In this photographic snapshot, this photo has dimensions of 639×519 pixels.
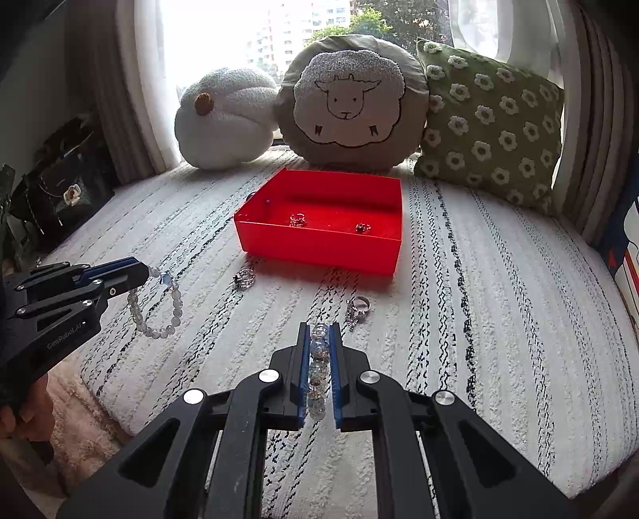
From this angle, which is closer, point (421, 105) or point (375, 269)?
point (375, 269)

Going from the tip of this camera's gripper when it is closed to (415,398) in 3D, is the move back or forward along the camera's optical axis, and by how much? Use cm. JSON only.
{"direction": "back", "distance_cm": 6.2}

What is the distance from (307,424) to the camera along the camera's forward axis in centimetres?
16.6

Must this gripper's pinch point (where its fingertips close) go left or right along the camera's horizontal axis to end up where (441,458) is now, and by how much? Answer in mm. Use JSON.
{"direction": "right", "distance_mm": 32}

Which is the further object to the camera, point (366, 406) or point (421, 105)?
point (421, 105)

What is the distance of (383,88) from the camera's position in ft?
1.296

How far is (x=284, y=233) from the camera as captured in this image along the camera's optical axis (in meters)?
0.281

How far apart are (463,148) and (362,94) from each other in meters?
0.245

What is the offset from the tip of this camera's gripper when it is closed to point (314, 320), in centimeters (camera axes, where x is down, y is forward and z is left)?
(1.9, 11.4, 0.5)

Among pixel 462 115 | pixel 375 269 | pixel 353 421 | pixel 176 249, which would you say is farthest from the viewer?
pixel 462 115

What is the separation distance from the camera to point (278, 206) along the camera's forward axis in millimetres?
411

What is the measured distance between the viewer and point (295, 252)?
29.9 cm

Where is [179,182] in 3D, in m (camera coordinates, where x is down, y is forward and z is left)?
(-0.239, 0.596, 0.395)

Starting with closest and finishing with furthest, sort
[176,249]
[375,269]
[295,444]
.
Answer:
1. [295,444]
2. [375,269]
3. [176,249]

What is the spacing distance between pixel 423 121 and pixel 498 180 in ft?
0.713

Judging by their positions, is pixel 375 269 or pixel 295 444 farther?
pixel 375 269

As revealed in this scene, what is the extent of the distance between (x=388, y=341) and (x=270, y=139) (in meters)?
0.584

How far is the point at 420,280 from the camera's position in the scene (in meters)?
0.278

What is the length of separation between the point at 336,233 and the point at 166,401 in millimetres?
248

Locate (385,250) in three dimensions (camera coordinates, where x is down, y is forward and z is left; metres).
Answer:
(-0.016, 0.260, -0.074)

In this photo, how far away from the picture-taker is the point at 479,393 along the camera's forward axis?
0.544 feet

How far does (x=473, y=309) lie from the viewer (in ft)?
0.779

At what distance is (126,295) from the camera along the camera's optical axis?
27.7cm

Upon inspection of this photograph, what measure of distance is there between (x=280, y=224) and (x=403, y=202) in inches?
8.89

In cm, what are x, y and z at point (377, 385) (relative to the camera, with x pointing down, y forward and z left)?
(3.8, 6.9, -1.9)

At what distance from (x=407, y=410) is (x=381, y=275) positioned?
0.780 ft

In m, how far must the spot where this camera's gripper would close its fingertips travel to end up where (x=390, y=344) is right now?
0.118
